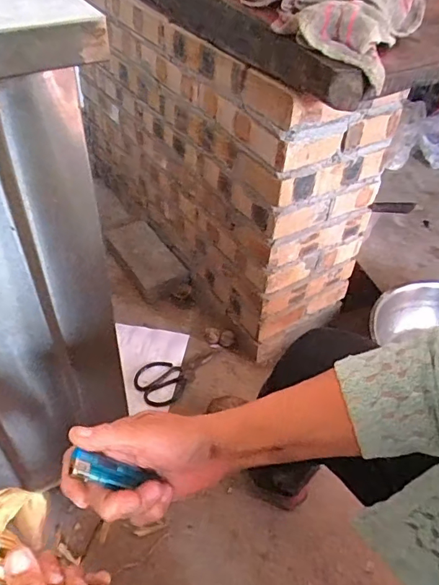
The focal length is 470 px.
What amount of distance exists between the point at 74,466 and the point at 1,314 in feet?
0.605

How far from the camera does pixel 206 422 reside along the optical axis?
1.217 ft

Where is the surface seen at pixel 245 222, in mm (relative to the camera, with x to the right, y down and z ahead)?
(44, -122, 813)

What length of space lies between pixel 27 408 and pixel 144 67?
26.63 inches

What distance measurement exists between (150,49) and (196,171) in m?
0.243

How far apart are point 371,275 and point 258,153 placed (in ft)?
1.908

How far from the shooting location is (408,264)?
1.208 m

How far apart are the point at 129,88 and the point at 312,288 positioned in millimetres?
578

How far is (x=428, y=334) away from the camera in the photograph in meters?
0.397

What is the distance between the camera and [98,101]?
117.8 centimetres

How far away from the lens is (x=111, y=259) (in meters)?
1.121

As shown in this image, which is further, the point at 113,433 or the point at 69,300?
the point at 69,300

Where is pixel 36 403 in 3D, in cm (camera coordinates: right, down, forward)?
(-21.9, 13.3, 57.0)

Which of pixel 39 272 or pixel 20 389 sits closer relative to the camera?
pixel 39 272

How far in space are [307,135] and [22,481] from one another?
606mm

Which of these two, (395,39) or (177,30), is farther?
(177,30)

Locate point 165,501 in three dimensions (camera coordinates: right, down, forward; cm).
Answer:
(-4.1, 16.0, 36.9)

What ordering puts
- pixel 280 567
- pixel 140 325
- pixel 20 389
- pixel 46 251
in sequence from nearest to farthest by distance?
pixel 46 251 < pixel 20 389 < pixel 280 567 < pixel 140 325

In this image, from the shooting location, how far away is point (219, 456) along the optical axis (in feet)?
1.210

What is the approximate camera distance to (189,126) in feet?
2.777

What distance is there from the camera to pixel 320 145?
26.78 inches

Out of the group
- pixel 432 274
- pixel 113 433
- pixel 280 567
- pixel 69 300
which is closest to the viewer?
pixel 113 433

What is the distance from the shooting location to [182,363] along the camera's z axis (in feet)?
3.151
